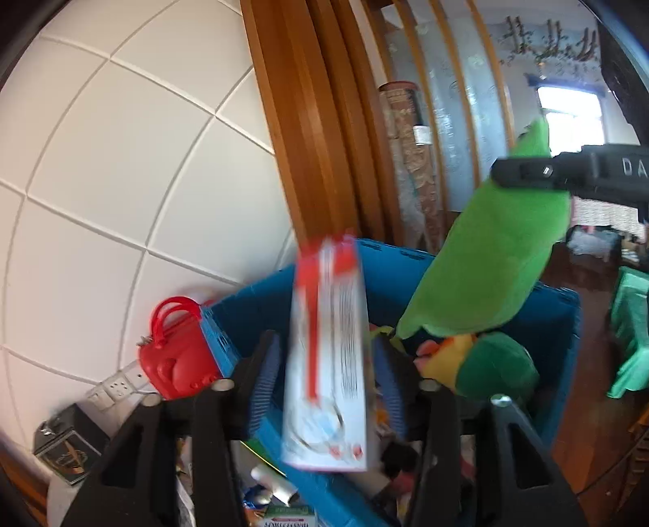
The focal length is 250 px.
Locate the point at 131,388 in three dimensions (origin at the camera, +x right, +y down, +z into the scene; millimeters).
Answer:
(-562, 334, 507)

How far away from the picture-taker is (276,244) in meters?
0.80

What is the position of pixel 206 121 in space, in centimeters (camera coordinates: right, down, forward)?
(-33.1, -43.1, 55.1)

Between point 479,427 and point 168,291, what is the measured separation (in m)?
0.71

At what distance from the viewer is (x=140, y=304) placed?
52.7 centimetres

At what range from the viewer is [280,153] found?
0.65 metres

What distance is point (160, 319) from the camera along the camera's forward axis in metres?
0.49

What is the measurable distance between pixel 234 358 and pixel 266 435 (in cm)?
12.5

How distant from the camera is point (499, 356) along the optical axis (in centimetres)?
22.2

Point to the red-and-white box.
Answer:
(327, 365)

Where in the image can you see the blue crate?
(560,324)

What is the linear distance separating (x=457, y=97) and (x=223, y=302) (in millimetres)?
1407

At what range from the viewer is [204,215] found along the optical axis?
0.62 m

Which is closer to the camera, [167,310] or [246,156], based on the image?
[167,310]

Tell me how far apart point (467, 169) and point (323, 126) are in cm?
92.0

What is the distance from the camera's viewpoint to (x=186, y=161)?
1.800ft

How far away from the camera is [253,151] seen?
2.220 ft

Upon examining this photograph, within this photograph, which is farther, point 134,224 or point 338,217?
point 338,217

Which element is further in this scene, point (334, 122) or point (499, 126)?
point (499, 126)
